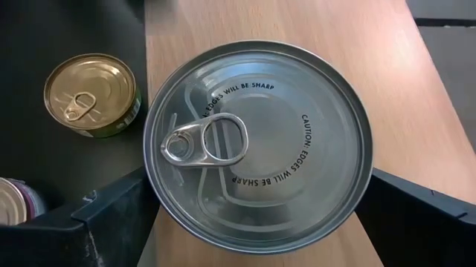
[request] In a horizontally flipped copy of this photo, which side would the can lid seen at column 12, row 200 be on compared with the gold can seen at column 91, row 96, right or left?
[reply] right
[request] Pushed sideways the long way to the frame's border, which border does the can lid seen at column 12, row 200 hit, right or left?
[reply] right
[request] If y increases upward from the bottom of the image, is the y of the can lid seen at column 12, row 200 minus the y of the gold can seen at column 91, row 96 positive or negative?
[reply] negative
